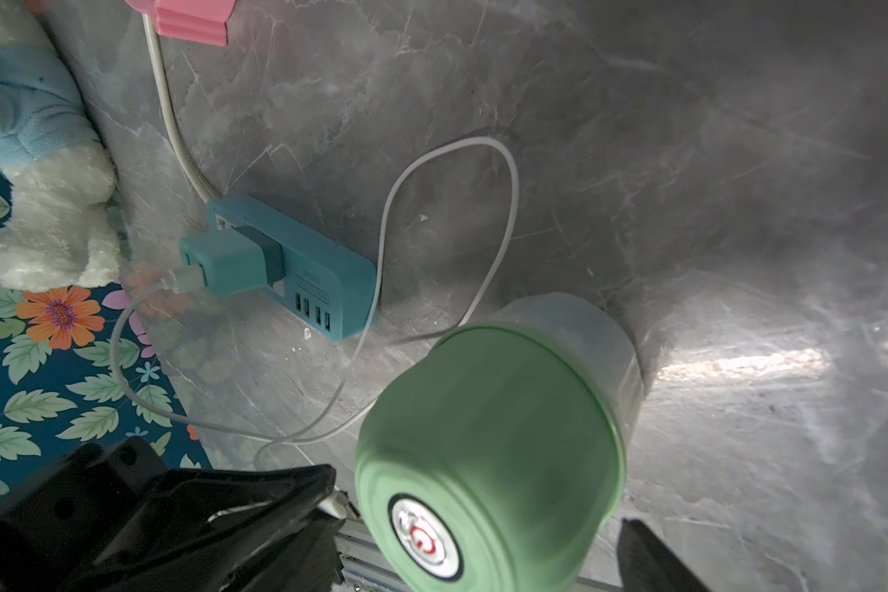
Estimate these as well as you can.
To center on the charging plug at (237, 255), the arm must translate left.
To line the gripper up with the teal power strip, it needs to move 0.094 metres to the left.
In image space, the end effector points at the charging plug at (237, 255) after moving up.
